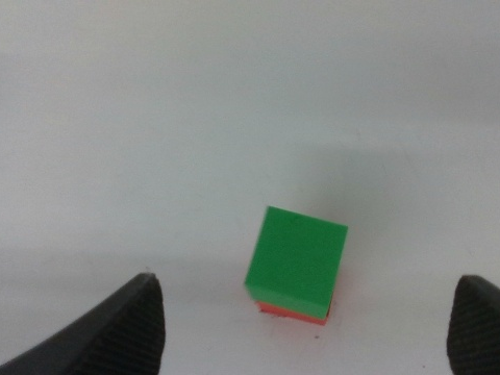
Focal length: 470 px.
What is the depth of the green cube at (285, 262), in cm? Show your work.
Physical size ≈ 5.1 cm
Opposite edges: (252, 255), (336, 275)
Size in the image = √((336 − 252)² + (275 − 255)²) = 86 px
Distance = focal length × physical size / size in the image = 470 × 5.1 / 86 = 27.9 cm
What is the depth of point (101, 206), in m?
0.395
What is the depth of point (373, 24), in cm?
45.7
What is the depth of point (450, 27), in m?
0.455
